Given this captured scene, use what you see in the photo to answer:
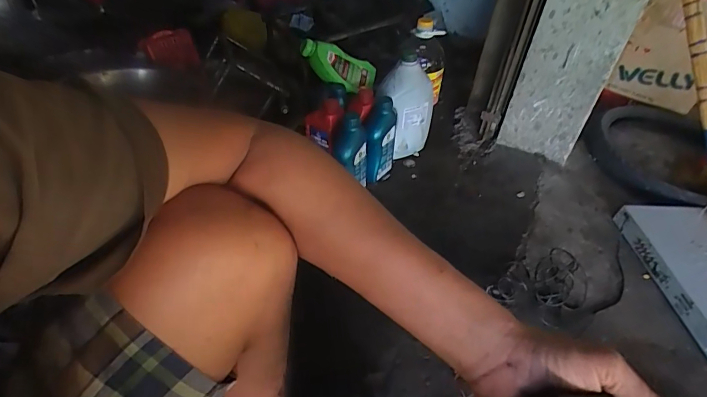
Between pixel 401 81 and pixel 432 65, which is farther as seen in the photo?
pixel 432 65

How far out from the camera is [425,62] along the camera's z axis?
4.169ft

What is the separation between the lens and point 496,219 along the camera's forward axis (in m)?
1.092

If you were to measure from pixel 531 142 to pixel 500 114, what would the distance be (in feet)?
0.421

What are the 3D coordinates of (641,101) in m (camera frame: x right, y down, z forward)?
(1.024, -0.344, 1.491)

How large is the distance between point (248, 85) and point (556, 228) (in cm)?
89.6

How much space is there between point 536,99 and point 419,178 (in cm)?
40.6

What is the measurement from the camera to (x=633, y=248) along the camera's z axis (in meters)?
1.033

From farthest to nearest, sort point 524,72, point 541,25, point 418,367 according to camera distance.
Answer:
point 524,72 → point 541,25 → point 418,367

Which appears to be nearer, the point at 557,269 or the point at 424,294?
the point at 424,294

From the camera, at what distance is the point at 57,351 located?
269 millimetres

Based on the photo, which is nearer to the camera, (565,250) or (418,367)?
(418,367)

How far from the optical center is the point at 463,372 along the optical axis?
0.329 meters

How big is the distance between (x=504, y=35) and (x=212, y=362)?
4.030ft

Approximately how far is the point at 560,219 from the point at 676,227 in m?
0.270

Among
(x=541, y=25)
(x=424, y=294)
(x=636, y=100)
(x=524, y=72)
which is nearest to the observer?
(x=424, y=294)

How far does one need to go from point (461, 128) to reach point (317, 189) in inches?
45.22

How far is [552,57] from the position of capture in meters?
1.124

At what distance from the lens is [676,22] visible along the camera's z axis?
1.342m

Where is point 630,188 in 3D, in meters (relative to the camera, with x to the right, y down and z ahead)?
(0.783, -0.029, 1.186)

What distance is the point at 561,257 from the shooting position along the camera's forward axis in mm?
987

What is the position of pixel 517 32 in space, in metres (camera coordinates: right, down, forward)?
(0.437, -0.443, 1.116)

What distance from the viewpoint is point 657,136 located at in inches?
55.29
